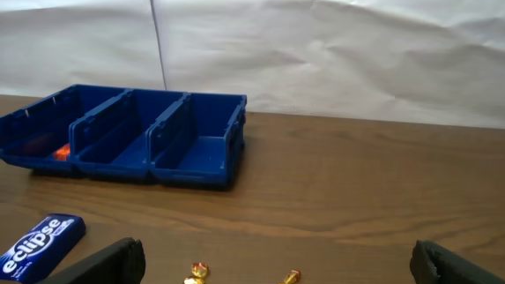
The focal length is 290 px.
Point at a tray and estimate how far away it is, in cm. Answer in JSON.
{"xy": [132, 136], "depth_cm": 48.1}
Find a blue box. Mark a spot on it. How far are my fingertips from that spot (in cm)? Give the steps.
Where the fingertips would meet: at (281, 241), depth ≈ 9.9 cm
Blue box: at (40, 245), depth ≈ 26.4 cm
Ahead = object depth − fingertip depth = 26.4 − 9.9 = 16.5 cm
Right of the fingertips ≈ -22.2 cm
Down from the fingertips ≈ 5.5 cm
Straight-line distance = √(ahead² + right² + down²) = √(16.5² + (-22.2)² + 5.5²) = 28.2 cm
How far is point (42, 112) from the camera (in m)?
0.41
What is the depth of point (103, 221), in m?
0.33
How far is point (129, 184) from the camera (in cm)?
39.0
